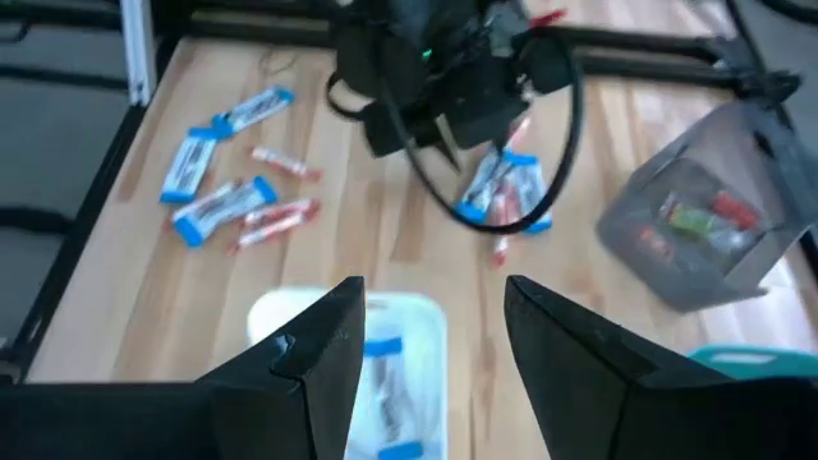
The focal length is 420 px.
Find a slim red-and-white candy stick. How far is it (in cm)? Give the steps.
Location: (285, 164)
Edges: (252, 151), (320, 178)
Apparent size = √((320 - 252)² + (178 - 151)²) = 73 px
Physical size ≈ 7.9 cm
Depth = focal length × physical size / apparent size = 420 × 7.9 / 73 = 45.5 cm
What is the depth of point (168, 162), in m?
0.431
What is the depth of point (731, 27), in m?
0.590
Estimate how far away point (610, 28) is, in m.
0.553
